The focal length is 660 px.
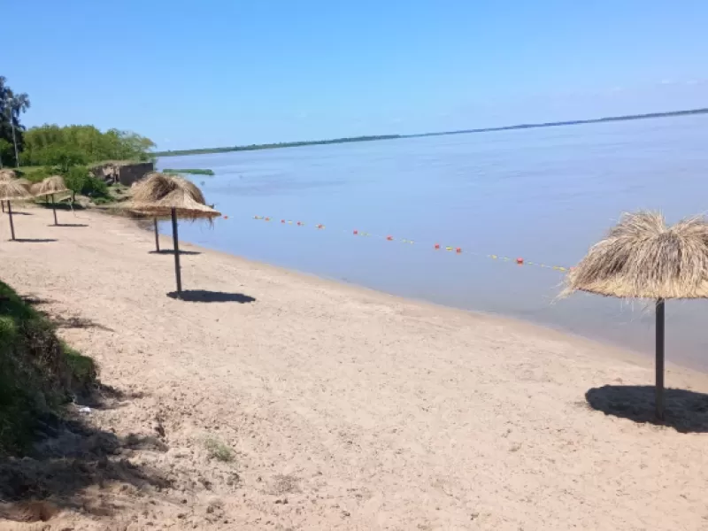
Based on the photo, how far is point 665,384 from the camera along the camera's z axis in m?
10.3

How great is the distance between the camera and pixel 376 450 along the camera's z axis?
23.2 ft

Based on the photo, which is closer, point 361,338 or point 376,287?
point 361,338

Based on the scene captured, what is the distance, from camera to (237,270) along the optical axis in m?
19.8

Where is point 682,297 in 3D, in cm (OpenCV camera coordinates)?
(385, 38, 770)

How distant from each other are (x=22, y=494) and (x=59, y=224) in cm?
2488

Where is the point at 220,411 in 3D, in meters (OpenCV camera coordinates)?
(-1.47, 1.61, 7.27)

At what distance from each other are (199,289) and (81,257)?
5.09 meters

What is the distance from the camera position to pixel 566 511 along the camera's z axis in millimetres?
6180

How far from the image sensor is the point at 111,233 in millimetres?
25922

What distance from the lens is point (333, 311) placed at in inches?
567

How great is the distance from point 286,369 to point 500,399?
3090 mm

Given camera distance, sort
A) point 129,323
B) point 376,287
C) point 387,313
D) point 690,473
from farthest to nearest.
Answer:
point 376,287
point 387,313
point 129,323
point 690,473

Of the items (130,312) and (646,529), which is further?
(130,312)

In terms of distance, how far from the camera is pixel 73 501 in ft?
13.2

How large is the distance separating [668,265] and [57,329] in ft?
26.0

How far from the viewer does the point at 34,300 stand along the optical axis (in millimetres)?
10789

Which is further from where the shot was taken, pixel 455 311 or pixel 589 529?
pixel 455 311

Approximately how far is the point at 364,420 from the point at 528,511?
242cm

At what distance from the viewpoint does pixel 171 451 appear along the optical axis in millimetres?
5672

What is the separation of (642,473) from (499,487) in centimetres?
177

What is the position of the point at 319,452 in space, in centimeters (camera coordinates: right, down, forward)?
(-36, 192, 673)

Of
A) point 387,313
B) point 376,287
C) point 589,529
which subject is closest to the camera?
point 589,529
